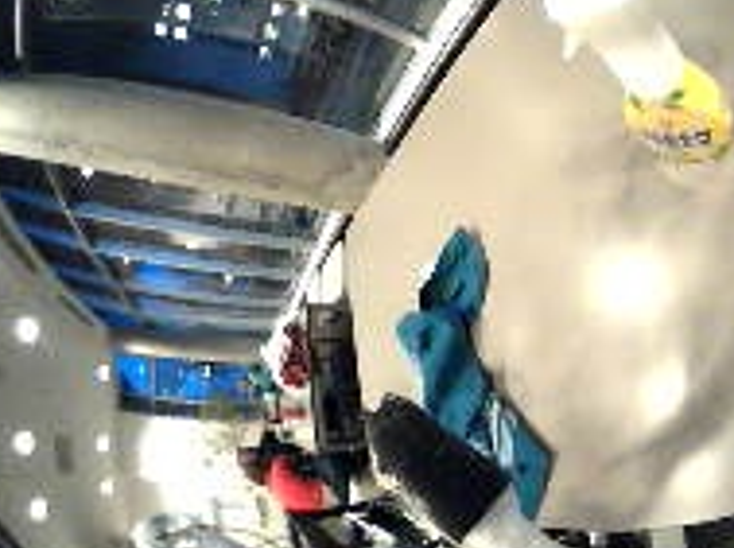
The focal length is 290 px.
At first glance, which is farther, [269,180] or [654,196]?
[269,180]

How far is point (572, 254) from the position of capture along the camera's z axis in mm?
318

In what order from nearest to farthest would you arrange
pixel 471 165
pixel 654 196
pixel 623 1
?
1. pixel 623 1
2. pixel 654 196
3. pixel 471 165

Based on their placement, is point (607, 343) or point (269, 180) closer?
point (607, 343)

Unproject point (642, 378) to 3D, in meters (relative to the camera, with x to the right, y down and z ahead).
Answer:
(0.284, 0.129, 0.222)

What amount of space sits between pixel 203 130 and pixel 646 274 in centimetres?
191.1

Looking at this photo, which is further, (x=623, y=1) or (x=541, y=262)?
(x=541, y=262)

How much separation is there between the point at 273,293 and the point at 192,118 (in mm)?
3536

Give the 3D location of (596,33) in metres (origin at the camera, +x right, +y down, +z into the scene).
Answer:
(0.118, -0.129, 0.092)

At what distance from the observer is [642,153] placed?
8.68 inches

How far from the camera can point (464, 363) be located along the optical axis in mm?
472

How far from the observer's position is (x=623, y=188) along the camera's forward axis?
249mm

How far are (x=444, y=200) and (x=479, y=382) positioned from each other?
1.238 ft

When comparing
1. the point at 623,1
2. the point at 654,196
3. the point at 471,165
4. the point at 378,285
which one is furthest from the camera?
the point at 378,285

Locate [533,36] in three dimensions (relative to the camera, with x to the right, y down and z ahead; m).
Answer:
(0.281, -0.422, 0.358)

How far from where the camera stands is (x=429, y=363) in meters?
0.472

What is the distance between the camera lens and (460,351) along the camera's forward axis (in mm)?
468

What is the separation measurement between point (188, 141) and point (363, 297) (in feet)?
4.420

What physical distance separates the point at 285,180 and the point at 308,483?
6.952 ft

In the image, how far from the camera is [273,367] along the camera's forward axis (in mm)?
1954

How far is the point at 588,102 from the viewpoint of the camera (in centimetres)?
28.1

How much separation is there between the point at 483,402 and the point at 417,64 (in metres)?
1.983

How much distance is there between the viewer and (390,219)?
0.852 metres
